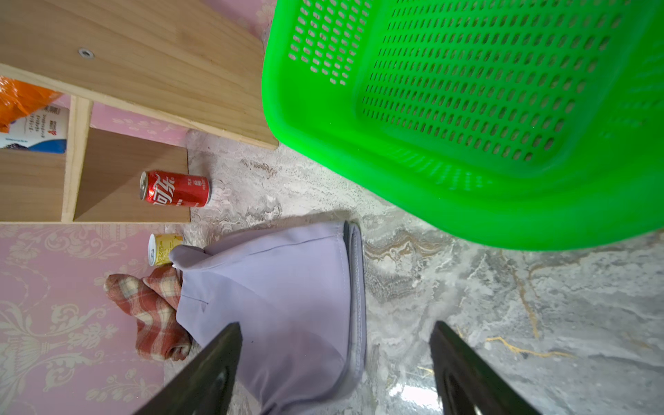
> To get to the lavender cloth @ (270,278), must the green basket @ (487,110) move right or left in the picture?
Left.
> Hey, in this wrist-cam shot, is the lavender cloth @ (270,278) down or up from the green basket @ (487,110)?
Down.
> With the green basket @ (487,110) as the destination, does the lavender cloth @ (270,278) travel closer to the camera or farther from the camera?
Closer.
